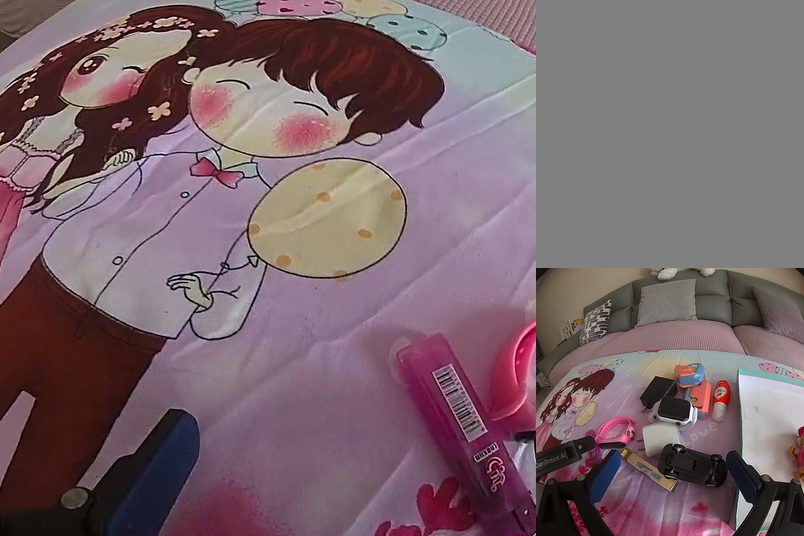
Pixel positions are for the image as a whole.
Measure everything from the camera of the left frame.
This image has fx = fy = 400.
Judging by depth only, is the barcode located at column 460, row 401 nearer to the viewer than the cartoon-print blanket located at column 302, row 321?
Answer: Yes.
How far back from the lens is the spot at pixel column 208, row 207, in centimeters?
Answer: Looks like 16.9 centimeters.
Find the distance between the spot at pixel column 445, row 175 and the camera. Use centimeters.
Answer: Its depth is about 16.8 centimeters.
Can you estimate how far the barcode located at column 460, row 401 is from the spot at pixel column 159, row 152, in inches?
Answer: I'd say 6.8 inches.
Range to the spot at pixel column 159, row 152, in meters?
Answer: It's about 0.189 meters away.
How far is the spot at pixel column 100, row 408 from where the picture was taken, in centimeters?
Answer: It's 12.7 centimeters away.
